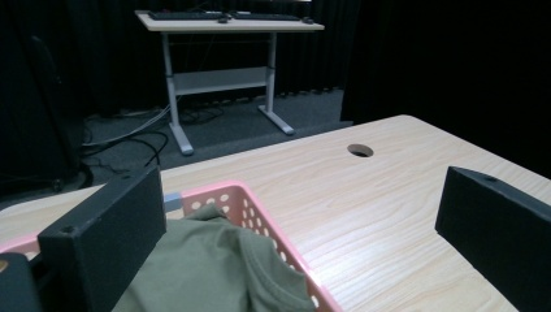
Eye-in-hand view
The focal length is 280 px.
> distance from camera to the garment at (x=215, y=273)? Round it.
Somewhere near 23 cm.
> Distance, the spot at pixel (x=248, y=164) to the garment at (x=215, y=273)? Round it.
Best guess: 26 cm.
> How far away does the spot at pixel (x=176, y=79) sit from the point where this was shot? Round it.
189 cm, roughly.
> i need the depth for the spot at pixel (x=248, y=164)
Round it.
The spot at pixel (x=248, y=164) sits about 48 cm away.
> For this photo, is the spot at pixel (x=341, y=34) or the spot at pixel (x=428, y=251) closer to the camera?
The spot at pixel (x=428, y=251), it seems.
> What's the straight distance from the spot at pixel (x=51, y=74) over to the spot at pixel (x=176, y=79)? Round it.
The distance is about 74 cm.
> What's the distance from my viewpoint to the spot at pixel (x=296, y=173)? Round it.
I'd estimate 47 cm.
